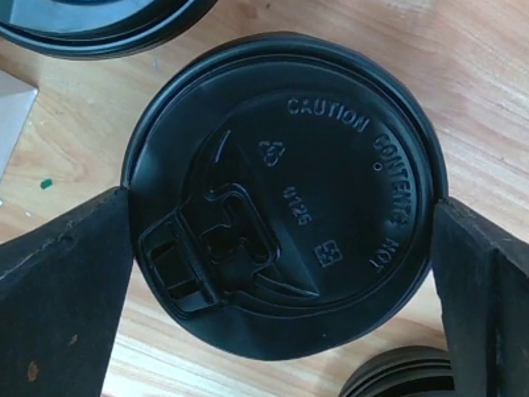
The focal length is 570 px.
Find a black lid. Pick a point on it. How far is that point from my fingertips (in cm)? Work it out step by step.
Where the fingertips would meet: at (281, 204), depth ≈ 14.9 cm
Black lid: at (284, 168), depth ≈ 14.1 cm
Ahead = object depth - fingertip depth = 14.1 - 14.9 = -0.8 cm
Right of the fingertips ≈ 0.1 cm
Down from the fingertips ≈ -1.0 cm
Total distance = √(ahead² + right² + down²) = √((-0.8)² + 0.1² + (-1.0)²) = 1.3 cm
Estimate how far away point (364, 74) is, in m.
0.140
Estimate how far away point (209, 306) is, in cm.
14.6
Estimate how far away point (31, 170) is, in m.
0.249
